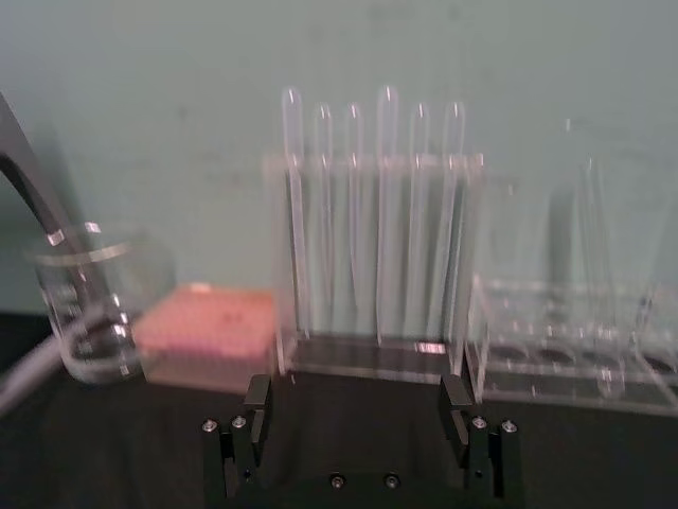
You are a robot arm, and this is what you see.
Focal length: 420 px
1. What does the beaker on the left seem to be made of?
It seems to be made of clear glass.
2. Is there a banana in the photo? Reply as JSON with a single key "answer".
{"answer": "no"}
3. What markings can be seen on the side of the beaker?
It has faint white printed markings on its side.
4. Range to the surface at x=20, y=119, in cm?
38.7cm.
5. Find the distance between the test tube rack at pixel x=376, y=234 and the camera. Answer in cm.
36.9cm.
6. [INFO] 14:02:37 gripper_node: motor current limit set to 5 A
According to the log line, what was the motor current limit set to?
5 A
7. What distance is there between the surface at x=20, y=119 and the test tube rack at pixel x=376, y=234, in cm?
34.9cm.
